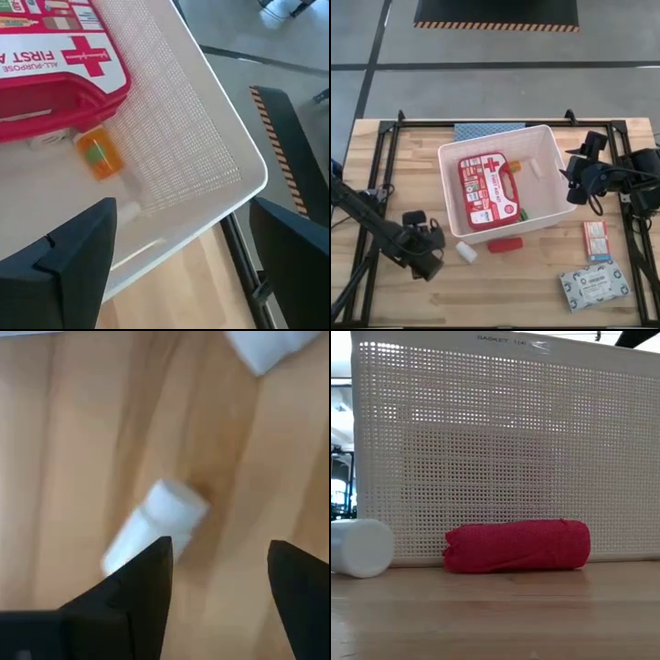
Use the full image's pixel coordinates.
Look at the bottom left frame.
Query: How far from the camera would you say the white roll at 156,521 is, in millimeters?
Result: 174 mm
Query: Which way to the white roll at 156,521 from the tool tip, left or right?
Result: left
